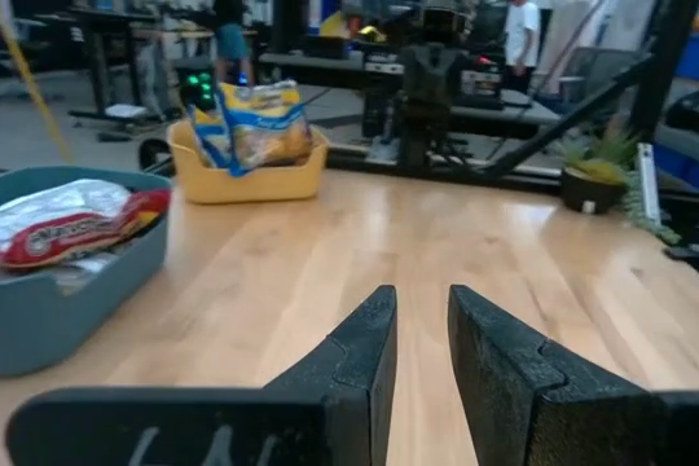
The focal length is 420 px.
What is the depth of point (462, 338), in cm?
9.0
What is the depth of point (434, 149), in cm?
74.0
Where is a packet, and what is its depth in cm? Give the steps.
Location: (262, 110)
Edge pixels: (226, 130), (303, 109)
Size in pixels = √((303 - 226)² + (130 - 109)²) = 80 px
Real size ≈ 9.9 cm
Depth = focal length · real size / size in pixels = 420 · 9.9 / 80 = 52.0 cm
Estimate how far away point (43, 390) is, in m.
0.265
